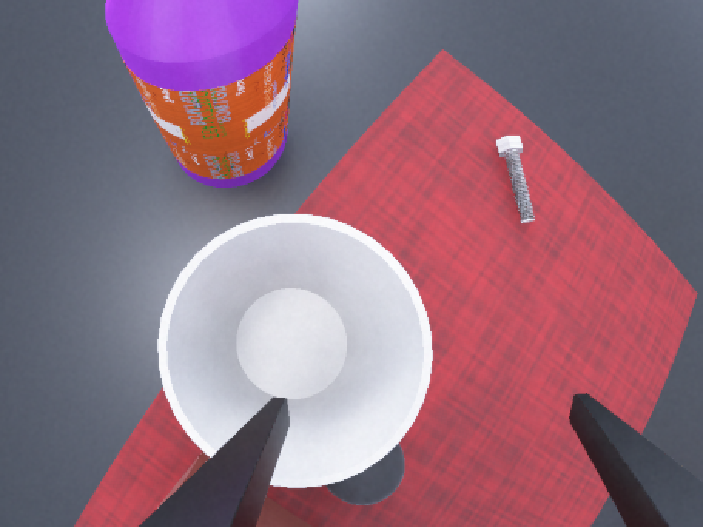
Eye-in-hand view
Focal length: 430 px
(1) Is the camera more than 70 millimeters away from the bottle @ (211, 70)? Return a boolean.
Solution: True
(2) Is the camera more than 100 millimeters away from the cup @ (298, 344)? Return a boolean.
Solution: True
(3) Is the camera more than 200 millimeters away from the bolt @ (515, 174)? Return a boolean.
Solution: True
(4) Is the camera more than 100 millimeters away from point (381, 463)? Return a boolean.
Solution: True
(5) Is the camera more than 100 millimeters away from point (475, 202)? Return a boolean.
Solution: True
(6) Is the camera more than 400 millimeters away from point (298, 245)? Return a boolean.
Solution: False
